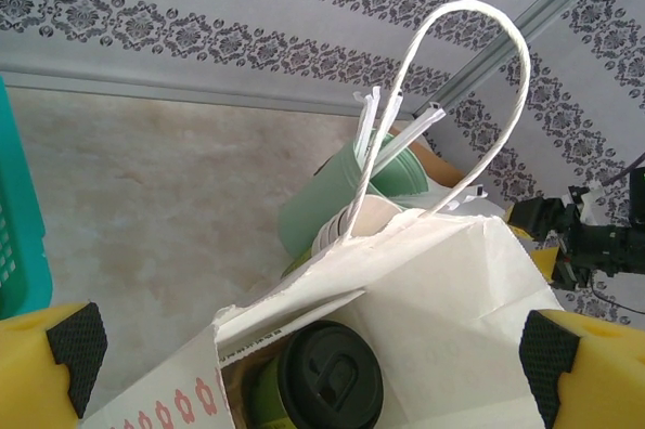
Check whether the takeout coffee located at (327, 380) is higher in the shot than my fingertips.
no

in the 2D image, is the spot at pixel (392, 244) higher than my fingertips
yes

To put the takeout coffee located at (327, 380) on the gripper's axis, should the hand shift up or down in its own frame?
down

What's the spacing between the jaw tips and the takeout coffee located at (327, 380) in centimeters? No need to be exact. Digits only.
25

